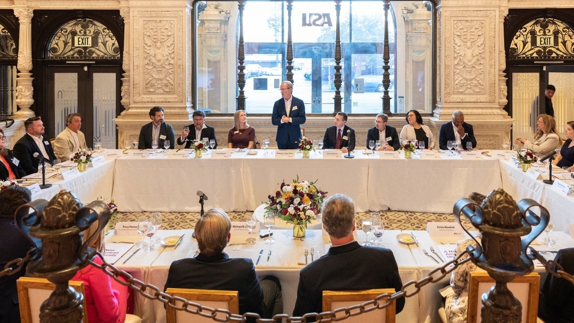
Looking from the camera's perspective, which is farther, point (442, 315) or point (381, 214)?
point (381, 214)

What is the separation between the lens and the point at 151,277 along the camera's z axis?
9.64 feet

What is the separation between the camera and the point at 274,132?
353 inches

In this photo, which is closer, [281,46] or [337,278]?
[337,278]

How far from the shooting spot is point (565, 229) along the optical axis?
4.32m

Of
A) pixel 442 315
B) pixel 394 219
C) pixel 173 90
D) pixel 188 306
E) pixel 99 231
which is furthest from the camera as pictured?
pixel 173 90

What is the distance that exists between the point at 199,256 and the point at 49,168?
3748 millimetres

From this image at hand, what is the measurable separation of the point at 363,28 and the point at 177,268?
920cm

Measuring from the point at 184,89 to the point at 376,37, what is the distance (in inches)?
172

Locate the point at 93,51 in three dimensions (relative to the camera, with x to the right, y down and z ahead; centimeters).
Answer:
(-323, -183, 895)

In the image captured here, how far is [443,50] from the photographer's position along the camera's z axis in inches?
340

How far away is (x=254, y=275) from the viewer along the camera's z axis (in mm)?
2473

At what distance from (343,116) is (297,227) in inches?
142

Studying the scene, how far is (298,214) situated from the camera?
346 cm

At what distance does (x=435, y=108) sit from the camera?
29.5 feet

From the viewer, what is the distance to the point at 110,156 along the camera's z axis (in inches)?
247

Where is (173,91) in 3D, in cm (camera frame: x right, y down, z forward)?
(-182, -113, 863)

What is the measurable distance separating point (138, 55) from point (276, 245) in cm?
617

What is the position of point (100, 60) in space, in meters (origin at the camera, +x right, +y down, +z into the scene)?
(-3.10, -1.68, 8.92)

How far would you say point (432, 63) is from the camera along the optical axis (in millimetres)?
8898

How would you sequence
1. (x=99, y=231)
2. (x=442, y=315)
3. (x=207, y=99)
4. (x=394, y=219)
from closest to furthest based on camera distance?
(x=99, y=231)
(x=442, y=315)
(x=394, y=219)
(x=207, y=99)

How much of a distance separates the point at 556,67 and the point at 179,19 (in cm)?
622
